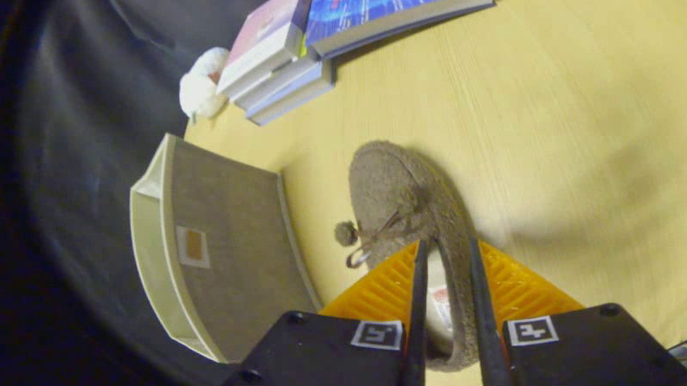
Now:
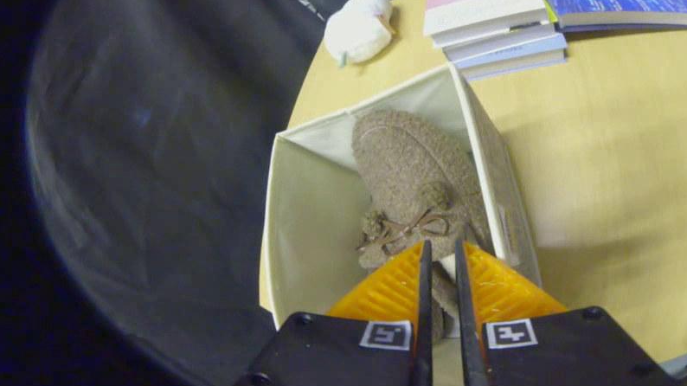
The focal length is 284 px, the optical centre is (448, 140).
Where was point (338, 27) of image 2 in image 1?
[186, 89]
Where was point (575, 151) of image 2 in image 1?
[329, 177]
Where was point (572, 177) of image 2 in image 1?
[326, 202]
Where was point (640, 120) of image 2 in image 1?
[389, 134]
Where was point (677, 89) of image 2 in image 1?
[436, 88]
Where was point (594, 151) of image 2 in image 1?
[344, 174]
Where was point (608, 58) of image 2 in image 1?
[370, 73]
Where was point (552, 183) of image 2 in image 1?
[313, 210]
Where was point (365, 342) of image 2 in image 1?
on the gripper
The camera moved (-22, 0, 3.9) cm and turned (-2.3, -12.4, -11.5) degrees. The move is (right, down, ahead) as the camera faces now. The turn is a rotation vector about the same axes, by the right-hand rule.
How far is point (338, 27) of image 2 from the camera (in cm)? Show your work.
Match in image 1: (186, 89)
Lens distortion: too large to triangulate
Depth ~ 45.4 cm
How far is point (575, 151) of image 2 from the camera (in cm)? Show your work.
Match in image 1: (329, 177)
Lens distortion: too large to triangulate
Depth ~ 29.8 cm
